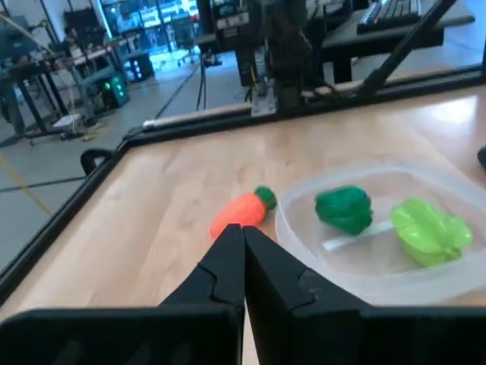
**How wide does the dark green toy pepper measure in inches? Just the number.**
2

